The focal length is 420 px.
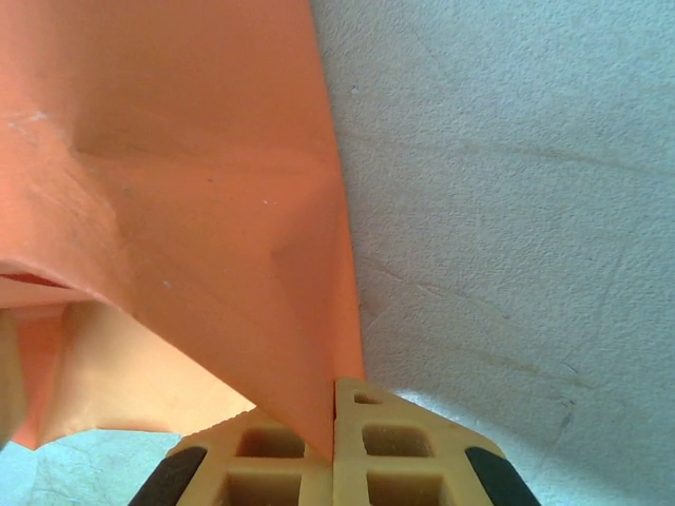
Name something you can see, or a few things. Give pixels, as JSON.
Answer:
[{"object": "paper", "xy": [210, 190]}]

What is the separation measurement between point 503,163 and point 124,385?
15.3 centimetres

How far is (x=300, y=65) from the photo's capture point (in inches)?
3.78

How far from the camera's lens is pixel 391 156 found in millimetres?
95

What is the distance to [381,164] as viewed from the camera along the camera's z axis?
3.78 inches

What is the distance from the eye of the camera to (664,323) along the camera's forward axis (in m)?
0.075

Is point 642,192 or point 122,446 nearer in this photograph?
point 642,192

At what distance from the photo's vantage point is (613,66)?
72 millimetres

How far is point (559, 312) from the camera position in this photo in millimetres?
83

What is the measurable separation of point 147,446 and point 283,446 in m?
0.116

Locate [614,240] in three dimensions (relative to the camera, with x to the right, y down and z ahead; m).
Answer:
(0.052, -0.002, 0.077)

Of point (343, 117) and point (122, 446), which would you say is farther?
point (122, 446)

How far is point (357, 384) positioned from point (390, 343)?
18 millimetres

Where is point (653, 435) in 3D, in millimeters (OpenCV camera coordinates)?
(61, 35, 79)

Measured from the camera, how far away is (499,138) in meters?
0.083

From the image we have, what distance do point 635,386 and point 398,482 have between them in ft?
0.173

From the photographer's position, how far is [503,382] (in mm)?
91

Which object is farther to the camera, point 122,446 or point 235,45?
point 122,446
